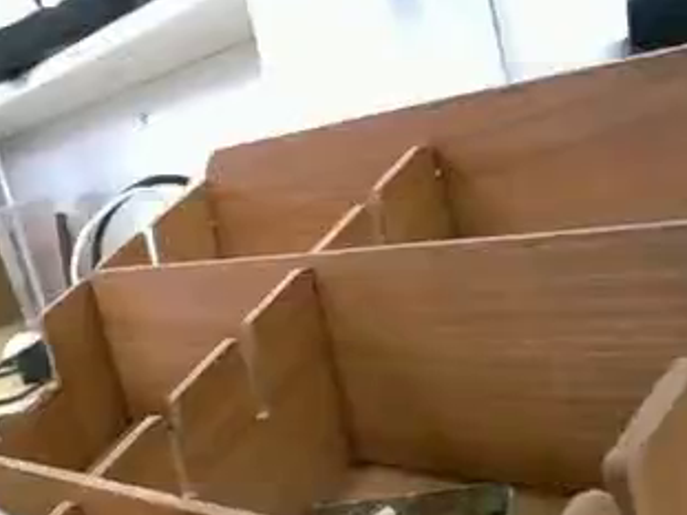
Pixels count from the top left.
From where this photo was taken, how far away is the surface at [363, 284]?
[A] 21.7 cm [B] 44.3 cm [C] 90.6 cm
[A]
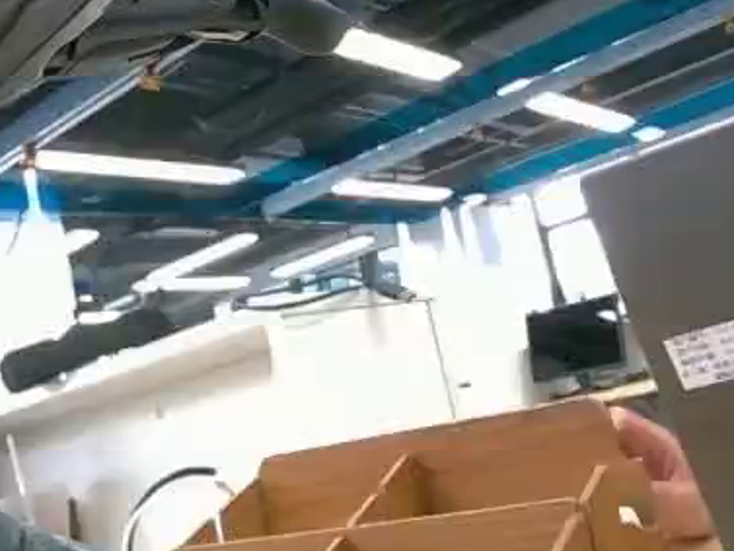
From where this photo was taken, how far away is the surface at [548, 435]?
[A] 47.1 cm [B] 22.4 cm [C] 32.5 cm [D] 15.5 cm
[C]
